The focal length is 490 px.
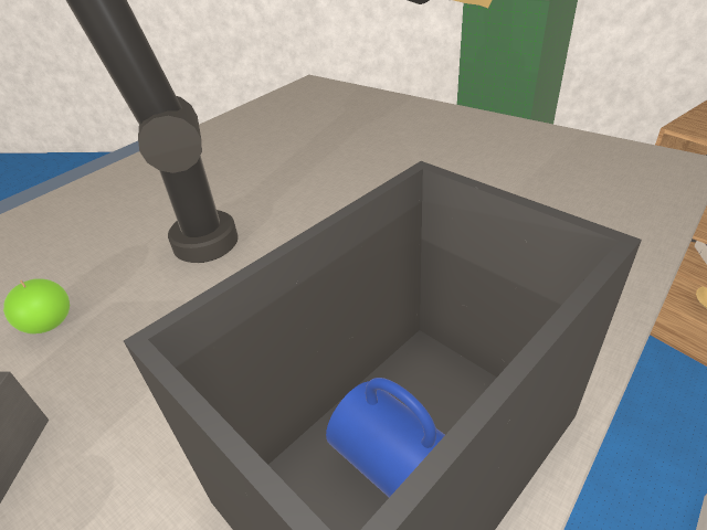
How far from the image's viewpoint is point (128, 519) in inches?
17.39

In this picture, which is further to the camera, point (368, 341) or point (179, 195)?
point (179, 195)

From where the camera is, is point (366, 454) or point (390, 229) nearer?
point (366, 454)

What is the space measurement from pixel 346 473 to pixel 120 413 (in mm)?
258

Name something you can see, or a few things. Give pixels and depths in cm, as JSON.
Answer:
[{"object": "mug", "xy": [382, 432], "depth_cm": 41.2}]

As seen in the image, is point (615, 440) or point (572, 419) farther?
point (615, 440)

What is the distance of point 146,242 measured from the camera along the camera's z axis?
0.781 meters

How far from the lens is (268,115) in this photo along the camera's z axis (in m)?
1.153

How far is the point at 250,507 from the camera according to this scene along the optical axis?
0.275m

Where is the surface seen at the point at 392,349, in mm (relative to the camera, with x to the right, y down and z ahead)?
(45, 97, 560)

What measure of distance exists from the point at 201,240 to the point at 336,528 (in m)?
0.444

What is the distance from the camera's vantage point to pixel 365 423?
0.421 metres

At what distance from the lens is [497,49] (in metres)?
2.230

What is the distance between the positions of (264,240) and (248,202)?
0.404 feet

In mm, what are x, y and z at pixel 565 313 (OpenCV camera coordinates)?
(130, 30, 301)

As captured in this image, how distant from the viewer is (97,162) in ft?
5.292

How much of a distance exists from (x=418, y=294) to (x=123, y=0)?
0.459 m

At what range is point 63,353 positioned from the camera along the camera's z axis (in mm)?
606
